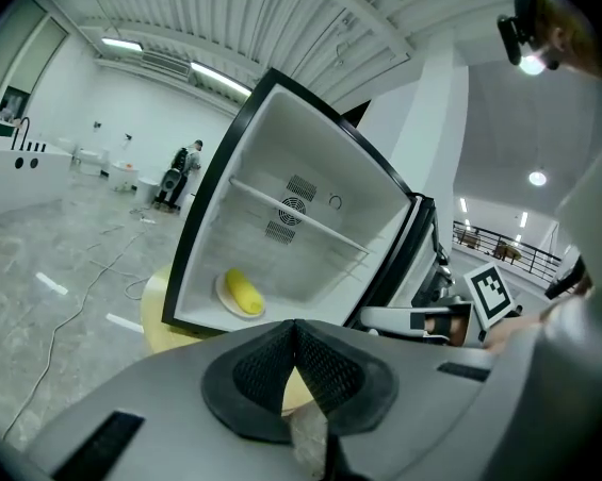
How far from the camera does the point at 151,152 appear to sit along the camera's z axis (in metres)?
2.183

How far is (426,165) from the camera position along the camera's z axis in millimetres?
484

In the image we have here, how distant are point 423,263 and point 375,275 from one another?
0.323 metres

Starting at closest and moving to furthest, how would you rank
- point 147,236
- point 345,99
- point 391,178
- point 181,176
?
point 391,178
point 147,236
point 345,99
point 181,176

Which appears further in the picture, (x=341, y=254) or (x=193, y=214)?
(x=341, y=254)

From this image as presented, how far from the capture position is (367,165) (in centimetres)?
29.4

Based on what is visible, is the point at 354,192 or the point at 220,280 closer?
the point at 220,280

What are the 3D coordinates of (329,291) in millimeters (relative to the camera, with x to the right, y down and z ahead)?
(86, 150, 463)

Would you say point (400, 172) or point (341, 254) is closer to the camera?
point (341, 254)

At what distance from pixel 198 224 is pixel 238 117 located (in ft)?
0.544

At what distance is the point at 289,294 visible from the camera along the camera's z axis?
533mm

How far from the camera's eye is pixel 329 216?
20.88 inches

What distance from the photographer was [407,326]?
148mm

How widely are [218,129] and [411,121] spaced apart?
11.493 feet

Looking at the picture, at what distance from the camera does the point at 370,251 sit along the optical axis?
40.1 centimetres

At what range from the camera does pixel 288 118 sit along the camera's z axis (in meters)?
0.238

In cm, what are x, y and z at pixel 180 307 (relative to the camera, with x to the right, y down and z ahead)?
(-21.5, 12.0, 23.2)

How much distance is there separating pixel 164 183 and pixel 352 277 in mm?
3239

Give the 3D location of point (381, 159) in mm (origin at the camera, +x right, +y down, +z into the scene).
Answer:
(169, -169, 298)

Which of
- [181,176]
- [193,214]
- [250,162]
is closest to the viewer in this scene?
[193,214]

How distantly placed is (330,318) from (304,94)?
0.504 meters

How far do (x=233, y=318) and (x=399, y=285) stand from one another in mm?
392

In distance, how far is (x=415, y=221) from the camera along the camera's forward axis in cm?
34.6
